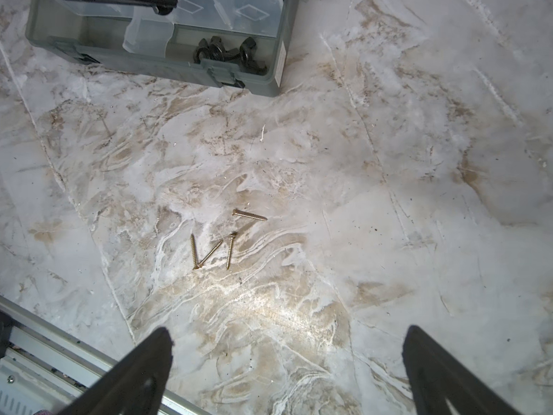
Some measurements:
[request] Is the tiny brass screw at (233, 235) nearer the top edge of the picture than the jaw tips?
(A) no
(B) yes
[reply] (B) yes
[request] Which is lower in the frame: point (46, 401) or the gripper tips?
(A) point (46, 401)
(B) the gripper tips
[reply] (A) point (46, 401)
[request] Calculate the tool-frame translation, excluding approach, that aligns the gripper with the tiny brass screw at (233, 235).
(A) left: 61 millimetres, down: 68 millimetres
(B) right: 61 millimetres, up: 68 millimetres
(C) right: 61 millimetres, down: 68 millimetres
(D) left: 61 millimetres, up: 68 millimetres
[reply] (A) left: 61 millimetres, down: 68 millimetres
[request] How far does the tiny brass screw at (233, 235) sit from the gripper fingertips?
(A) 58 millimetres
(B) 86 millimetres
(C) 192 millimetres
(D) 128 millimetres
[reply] (C) 192 millimetres
